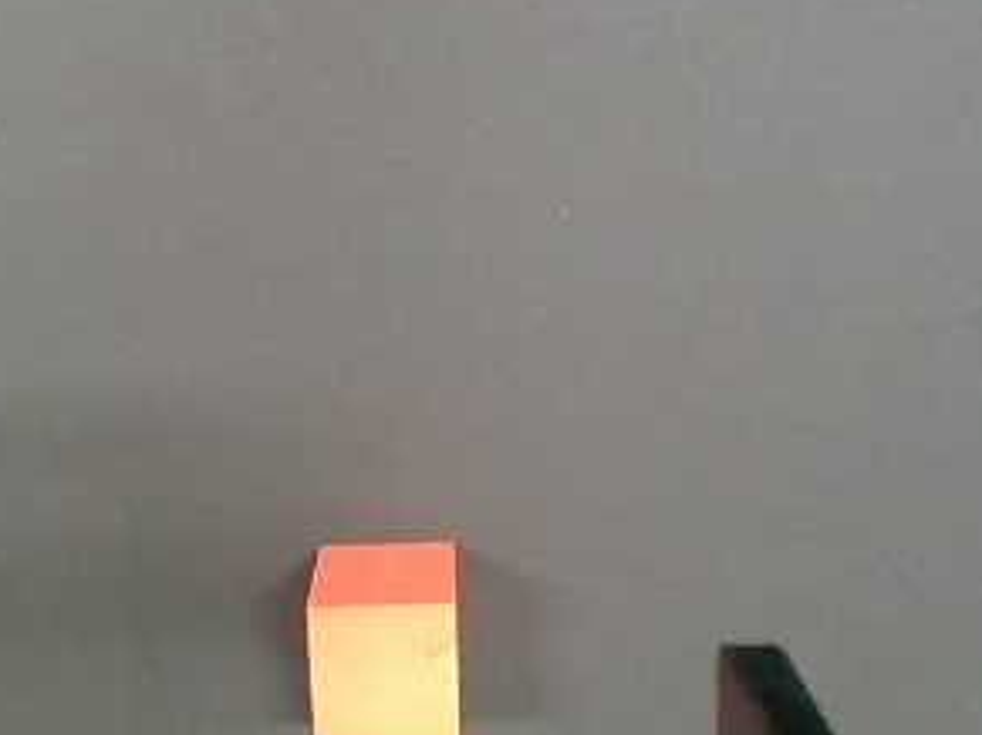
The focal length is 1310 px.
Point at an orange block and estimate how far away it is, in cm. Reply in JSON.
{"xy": [379, 598], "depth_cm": 53.9}
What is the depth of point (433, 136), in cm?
55.2
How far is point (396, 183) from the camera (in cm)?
55.6
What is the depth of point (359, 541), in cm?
58.4
